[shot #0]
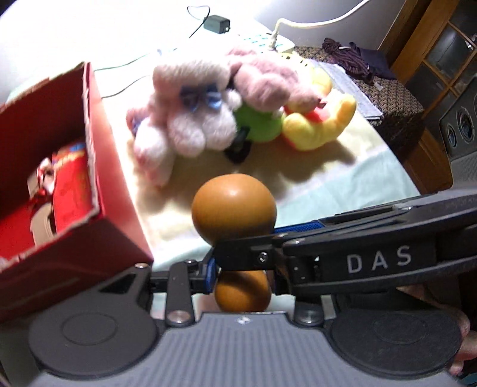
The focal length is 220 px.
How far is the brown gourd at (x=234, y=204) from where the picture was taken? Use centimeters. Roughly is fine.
approximately 12 centimeters
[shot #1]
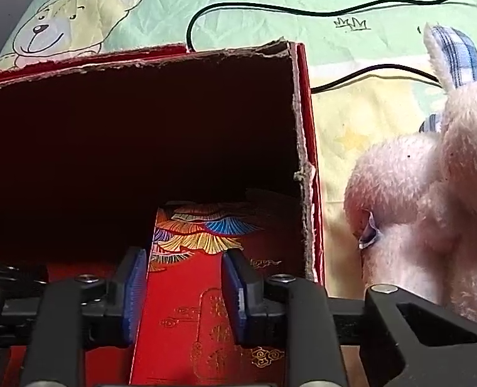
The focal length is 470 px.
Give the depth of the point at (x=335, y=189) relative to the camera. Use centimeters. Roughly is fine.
approximately 30 centimeters
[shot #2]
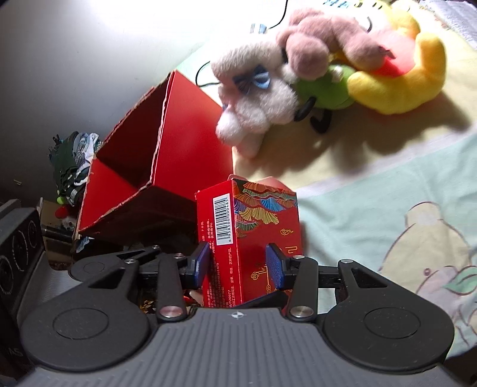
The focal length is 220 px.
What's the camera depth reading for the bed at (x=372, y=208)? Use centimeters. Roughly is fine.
approximately 19 centimeters
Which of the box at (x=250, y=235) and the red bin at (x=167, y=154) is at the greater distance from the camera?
the red bin
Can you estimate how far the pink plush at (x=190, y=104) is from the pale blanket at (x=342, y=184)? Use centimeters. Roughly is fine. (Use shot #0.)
approximately 23 centimeters
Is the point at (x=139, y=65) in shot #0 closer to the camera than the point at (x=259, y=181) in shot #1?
no
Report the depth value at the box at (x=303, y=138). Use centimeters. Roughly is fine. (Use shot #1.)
approximately 16 centimeters
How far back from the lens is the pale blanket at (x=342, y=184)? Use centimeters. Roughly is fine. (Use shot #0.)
approximately 30 centimeters
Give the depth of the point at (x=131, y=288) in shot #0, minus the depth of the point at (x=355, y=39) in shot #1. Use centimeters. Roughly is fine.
-32 centimeters
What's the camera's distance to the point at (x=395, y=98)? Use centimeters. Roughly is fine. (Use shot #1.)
approximately 34 centimeters
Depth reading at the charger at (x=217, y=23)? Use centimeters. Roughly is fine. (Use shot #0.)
approximately 43 centimeters
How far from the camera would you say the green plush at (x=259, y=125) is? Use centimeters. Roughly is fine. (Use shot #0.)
approximately 25 centimeters
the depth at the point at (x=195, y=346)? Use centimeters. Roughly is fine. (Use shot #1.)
approximately 21 centimeters
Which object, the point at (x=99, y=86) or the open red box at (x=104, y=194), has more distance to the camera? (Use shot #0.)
the point at (x=99, y=86)
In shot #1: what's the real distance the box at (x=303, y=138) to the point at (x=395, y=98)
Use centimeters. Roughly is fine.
approximately 21 centimeters
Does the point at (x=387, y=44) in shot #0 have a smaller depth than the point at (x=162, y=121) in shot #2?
no
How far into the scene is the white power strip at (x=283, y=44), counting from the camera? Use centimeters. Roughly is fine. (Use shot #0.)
approximately 41 centimeters
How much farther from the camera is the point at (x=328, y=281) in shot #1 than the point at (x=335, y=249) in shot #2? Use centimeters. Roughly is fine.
6 centimeters
